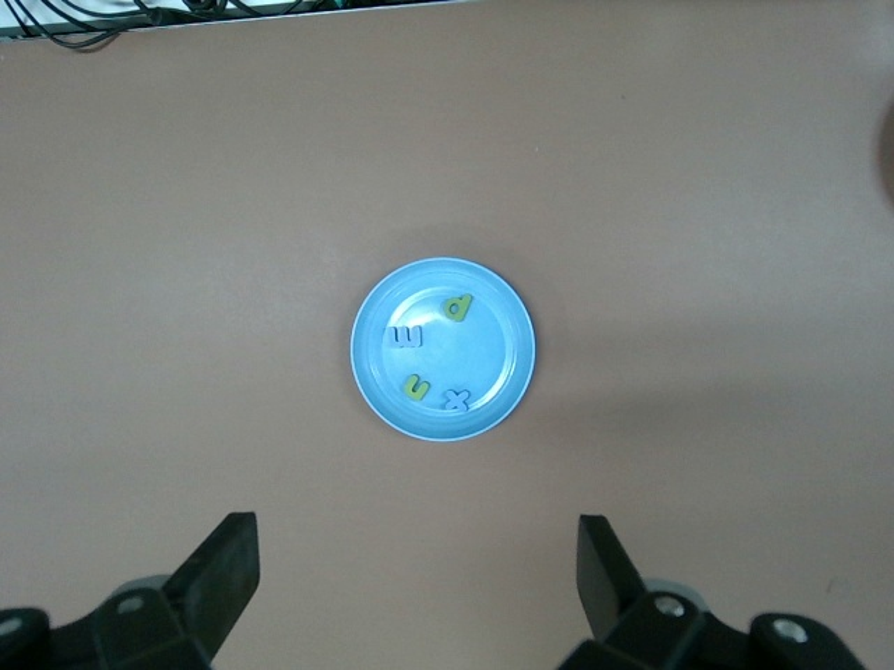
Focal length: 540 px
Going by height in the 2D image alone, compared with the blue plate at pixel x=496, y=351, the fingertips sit lower.
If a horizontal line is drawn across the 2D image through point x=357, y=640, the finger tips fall above it.
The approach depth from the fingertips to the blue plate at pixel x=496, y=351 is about 443 mm.
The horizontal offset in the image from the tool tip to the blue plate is 60 mm right.
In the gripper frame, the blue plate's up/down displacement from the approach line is 12 mm up.
